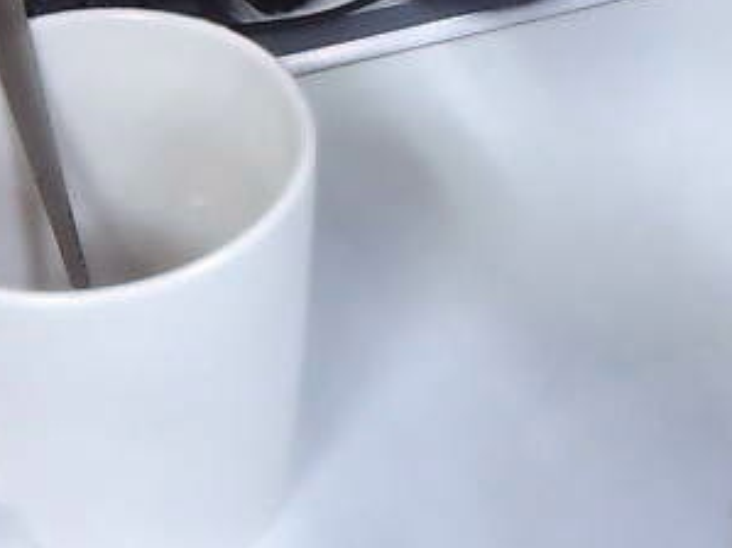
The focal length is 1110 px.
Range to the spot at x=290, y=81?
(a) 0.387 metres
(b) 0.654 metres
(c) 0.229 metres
c
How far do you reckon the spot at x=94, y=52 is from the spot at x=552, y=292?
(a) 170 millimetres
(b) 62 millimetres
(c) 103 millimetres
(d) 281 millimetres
a
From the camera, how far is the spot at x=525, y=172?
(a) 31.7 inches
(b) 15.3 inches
b
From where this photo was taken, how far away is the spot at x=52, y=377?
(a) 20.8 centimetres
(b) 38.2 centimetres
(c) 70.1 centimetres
a
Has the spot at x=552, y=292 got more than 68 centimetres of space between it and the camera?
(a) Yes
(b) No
b
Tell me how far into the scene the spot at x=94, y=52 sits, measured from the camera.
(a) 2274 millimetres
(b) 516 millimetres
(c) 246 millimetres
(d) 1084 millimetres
c
